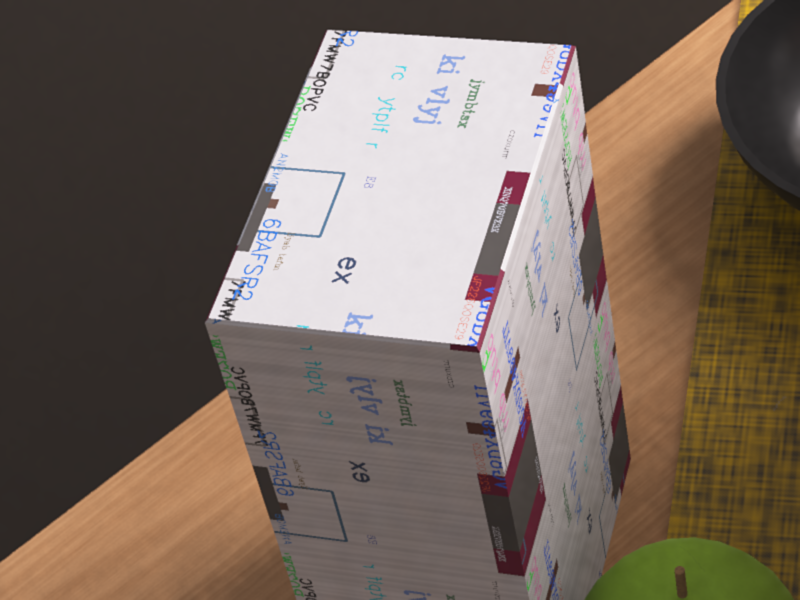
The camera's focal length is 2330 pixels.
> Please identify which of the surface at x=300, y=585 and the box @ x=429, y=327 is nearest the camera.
The box @ x=429, y=327.
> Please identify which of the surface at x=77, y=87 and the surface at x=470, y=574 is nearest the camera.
The surface at x=470, y=574.
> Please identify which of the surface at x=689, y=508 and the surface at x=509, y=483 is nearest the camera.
The surface at x=509, y=483.
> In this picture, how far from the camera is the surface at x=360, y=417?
Around 20.5 inches.
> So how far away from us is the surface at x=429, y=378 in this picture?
Around 19.8 inches.
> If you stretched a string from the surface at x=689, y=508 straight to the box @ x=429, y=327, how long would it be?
Around 7.1 inches.
